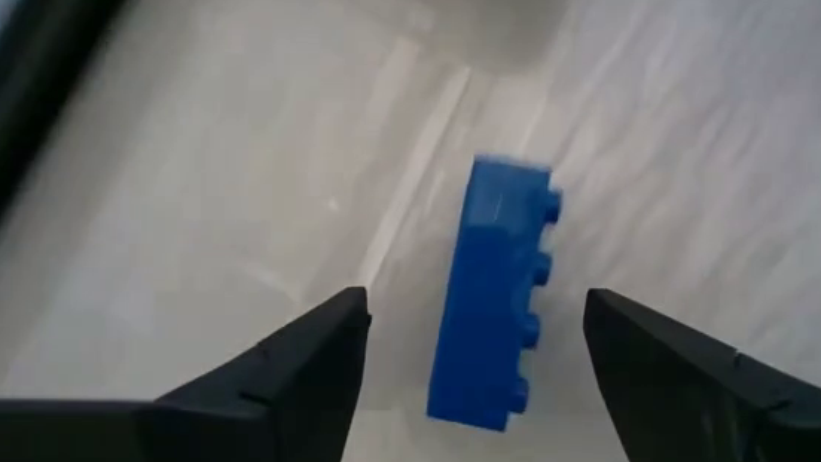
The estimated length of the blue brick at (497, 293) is 6 centimeters.
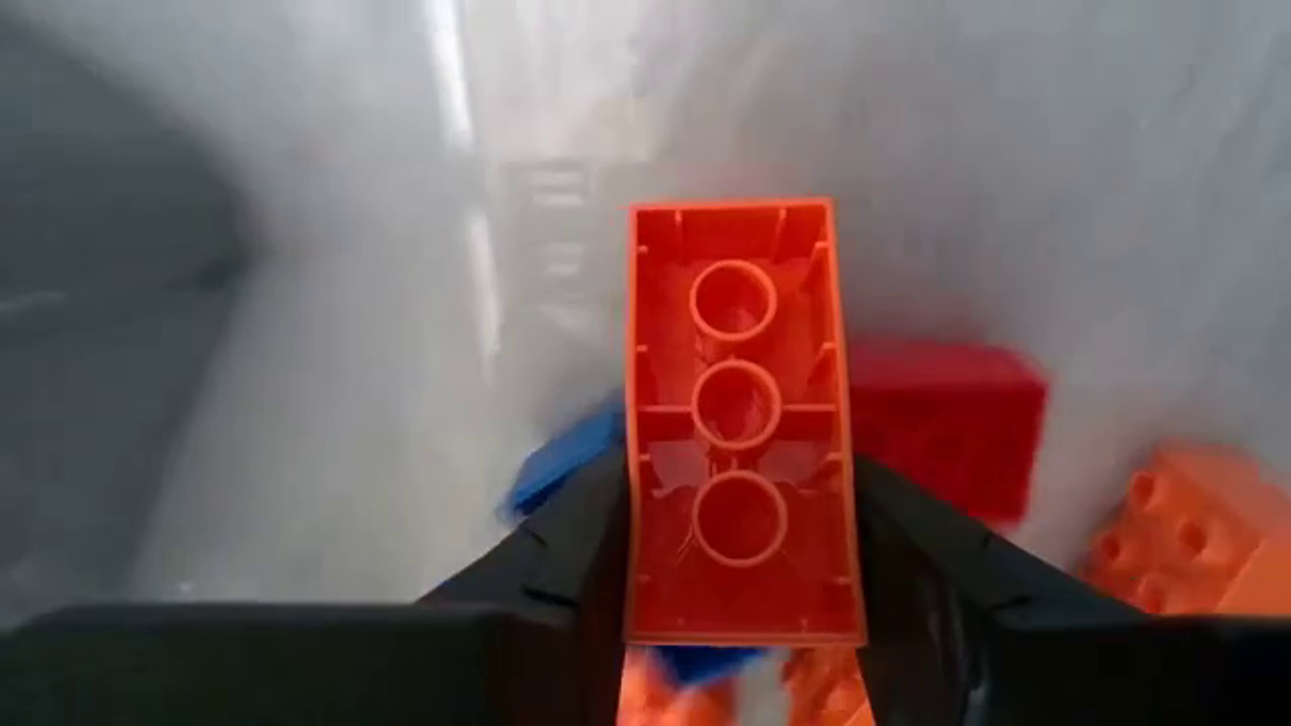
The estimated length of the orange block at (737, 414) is 6 centimeters.
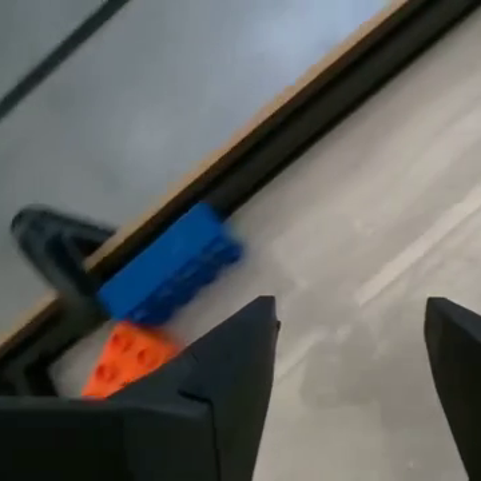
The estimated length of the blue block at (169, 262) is 7 centimeters.
